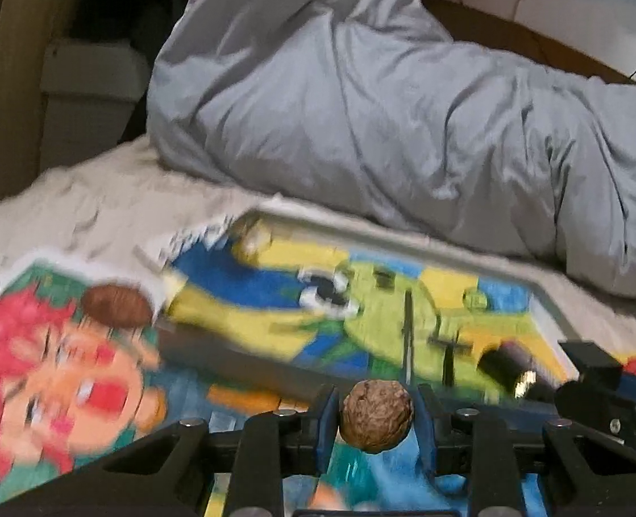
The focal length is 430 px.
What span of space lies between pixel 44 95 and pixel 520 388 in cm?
125.4

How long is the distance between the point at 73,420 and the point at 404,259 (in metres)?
0.386

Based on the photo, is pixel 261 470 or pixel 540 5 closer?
pixel 261 470

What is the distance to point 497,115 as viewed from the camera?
588 mm

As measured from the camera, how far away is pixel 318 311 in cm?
37.2

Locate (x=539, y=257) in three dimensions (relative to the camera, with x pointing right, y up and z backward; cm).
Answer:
(35.9, 0.7, -62.8)

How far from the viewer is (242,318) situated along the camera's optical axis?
32.3 centimetres

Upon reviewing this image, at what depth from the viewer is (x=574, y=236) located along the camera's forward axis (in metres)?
0.552

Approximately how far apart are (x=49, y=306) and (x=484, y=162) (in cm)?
54.8

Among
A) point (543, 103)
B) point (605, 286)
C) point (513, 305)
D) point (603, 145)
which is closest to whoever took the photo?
point (513, 305)

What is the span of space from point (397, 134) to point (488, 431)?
577mm

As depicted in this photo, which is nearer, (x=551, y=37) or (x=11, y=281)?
(x=11, y=281)

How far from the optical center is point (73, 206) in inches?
17.99

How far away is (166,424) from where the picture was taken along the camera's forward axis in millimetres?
225

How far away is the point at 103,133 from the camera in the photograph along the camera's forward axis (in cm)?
94.7

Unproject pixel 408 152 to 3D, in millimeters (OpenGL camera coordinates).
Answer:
(130, 158, -606)

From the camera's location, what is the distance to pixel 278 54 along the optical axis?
0.706m

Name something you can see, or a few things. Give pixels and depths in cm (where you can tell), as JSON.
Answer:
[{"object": "thin dark rod", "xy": [408, 334], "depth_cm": 36.1}, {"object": "silver tray", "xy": [235, 356], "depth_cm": 25.5}, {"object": "soft bed", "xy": [87, 209], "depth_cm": 45.6}, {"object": "gold band", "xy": [524, 383]}]
